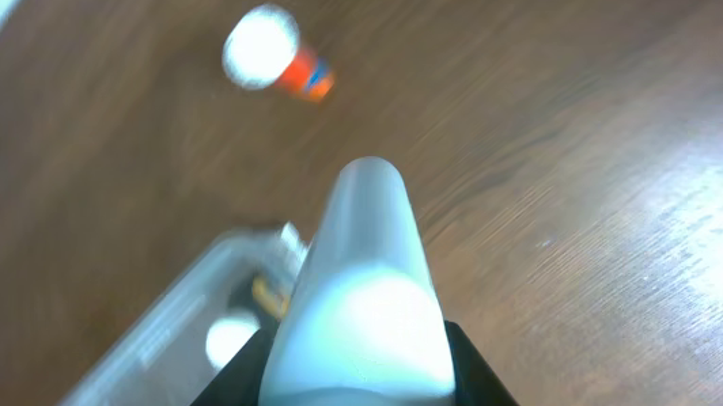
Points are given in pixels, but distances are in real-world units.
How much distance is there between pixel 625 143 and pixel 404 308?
336 mm

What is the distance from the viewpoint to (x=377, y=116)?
1.182 feet

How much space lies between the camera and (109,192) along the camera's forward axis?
398 millimetres

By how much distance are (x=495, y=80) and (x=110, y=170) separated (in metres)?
0.35

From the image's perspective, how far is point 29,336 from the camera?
43.1 cm

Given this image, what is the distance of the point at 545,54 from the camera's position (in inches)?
13.37

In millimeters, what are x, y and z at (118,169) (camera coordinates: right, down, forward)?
(-225, -31, 394)

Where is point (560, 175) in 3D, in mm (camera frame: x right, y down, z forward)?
(154, -21, 351)

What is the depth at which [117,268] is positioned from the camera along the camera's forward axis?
0.41 meters

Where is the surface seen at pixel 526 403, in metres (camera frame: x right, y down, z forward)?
(0.137, 0.168, 0.379)

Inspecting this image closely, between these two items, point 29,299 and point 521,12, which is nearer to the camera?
point 521,12

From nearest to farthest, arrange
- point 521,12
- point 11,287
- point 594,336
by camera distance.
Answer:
point 521,12
point 594,336
point 11,287

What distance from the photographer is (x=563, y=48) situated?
0.34 meters

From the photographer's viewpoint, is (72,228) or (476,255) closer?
(476,255)

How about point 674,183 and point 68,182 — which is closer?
point 674,183

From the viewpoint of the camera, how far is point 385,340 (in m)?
0.07

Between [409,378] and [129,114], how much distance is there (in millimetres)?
397

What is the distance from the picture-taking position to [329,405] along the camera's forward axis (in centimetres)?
6.9

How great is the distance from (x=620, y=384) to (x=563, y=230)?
0.14 metres

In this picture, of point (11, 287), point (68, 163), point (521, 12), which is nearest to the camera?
point (521, 12)

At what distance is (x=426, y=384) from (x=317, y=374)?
0.059 feet

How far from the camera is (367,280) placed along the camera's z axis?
2.95 inches

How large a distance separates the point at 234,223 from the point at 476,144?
216 mm
